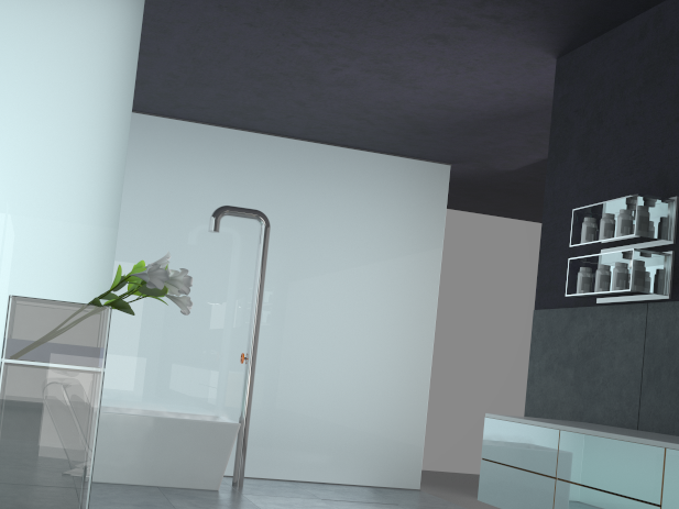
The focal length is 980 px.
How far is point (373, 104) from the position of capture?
9319 mm

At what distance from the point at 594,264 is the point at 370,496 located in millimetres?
4463

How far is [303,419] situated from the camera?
10.7m

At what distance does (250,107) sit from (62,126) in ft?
11.7

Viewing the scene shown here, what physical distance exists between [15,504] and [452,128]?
6.00 m

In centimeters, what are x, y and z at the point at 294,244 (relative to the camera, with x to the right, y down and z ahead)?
(-50, -11, 1083)

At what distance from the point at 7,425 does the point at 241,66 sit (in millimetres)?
4165

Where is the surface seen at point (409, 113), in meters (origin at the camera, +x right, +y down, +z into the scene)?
(0.67, -1.35, 9.51)

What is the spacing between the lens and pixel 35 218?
6337mm

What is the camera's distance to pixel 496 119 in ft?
30.9

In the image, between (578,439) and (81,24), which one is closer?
(578,439)

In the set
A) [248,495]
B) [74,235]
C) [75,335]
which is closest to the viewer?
[75,335]

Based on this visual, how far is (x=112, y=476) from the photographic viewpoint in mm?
8892

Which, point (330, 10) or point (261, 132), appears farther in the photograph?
point (261, 132)

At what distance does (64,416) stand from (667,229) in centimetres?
370

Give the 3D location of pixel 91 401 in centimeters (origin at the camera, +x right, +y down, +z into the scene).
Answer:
(-144, 86, 558)

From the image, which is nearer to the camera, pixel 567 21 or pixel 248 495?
pixel 567 21

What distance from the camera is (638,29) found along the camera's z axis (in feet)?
21.6

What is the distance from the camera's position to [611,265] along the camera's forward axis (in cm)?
642

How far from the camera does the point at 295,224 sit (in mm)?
10851

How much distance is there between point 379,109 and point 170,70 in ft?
6.62

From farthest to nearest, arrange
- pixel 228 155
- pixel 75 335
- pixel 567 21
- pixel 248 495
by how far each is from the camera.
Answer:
1. pixel 228 155
2. pixel 248 495
3. pixel 567 21
4. pixel 75 335

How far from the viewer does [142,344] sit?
10238 mm
